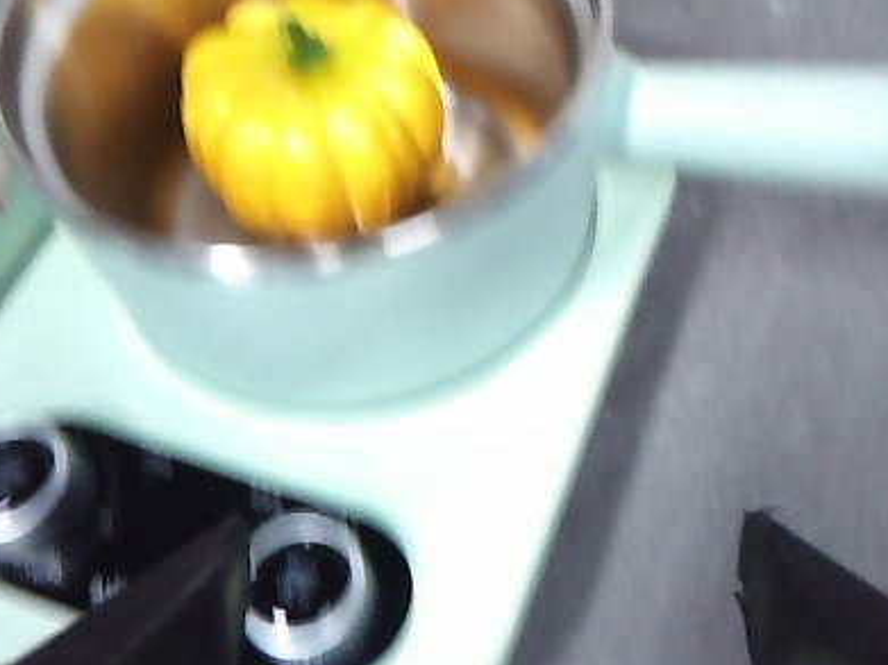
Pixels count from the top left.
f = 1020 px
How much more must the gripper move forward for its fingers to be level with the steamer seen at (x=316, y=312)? Depth-wise, along the approach, the steamer seen at (x=316, y=312) lies in front of the fingers by 4.7 in.
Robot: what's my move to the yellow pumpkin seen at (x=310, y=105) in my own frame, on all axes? To bring the fingertips to the yellow pumpkin seen at (x=310, y=105), the gripper must move 2.0 in left, 0.8 in up and 7.4 in forward.
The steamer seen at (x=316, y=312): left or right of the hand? The side of the gripper that the steamer seen at (x=316, y=312) is on is the left.
